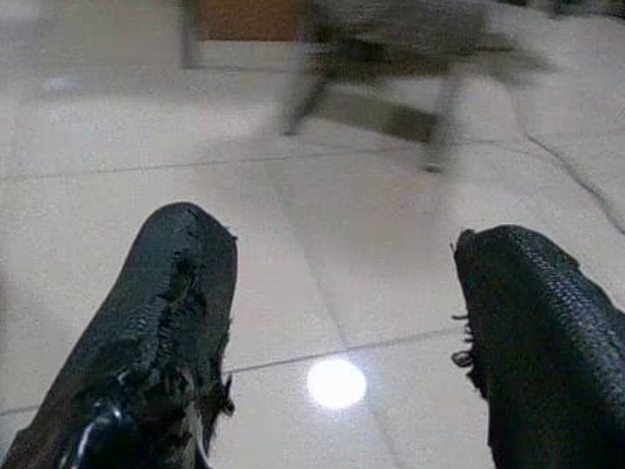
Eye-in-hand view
Query: Report the point-to-point distance between the surface at x=450, y=96 and the surface at x=546, y=335.
A) 116.5 cm
B) 25.3 cm
C) 54.3 cm
D) 11.8 cm
Result: A)
Query: camera to the surface at x=549, y=262 distance pls
A) 8.0 cm
B) 11.2 cm
C) 22.1 cm
D) 15.7 cm
Result: A)
Query: Compare the surface at x=311, y=270 with the surface at x=546, y=335: which one is closer to the camera?
A) the surface at x=311, y=270
B) the surface at x=546, y=335
Result: B)
Query: Tell me the distance from the viewpoint to the surface at x=533, y=293.
A) 3.4 cm
B) 7.4 cm
Result: B)
Query: What's the depth of the surface at x=338, y=419 in this frame?
A) 83.2 cm
B) 242.8 cm
C) 142.1 cm
Result: A)
Query: Compute the depth of the surface at x=450, y=96 in camera coordinates.
A) 116.5 cm
B) 247.7 cm
Result: A)
Query: Camera distance of the surface at x=288, y=212?
A) 380.3 cm
B) 114.0 cm
C) 208.2 cm
Result: B)
